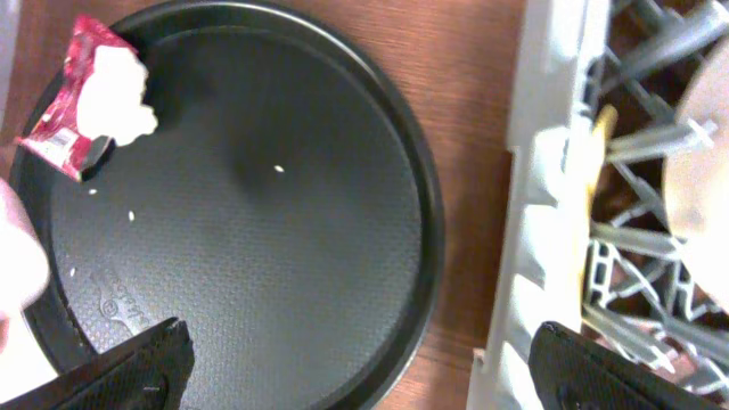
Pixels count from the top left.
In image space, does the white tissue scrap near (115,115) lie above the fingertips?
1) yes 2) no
1)
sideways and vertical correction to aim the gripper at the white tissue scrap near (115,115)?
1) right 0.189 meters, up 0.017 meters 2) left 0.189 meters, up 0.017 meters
2)
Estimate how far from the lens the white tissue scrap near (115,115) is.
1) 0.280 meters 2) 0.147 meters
1)
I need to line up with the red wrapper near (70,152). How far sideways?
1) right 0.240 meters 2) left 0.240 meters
2)
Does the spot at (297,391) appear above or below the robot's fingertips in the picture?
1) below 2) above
1)
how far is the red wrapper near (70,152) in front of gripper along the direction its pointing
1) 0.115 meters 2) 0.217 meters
2)
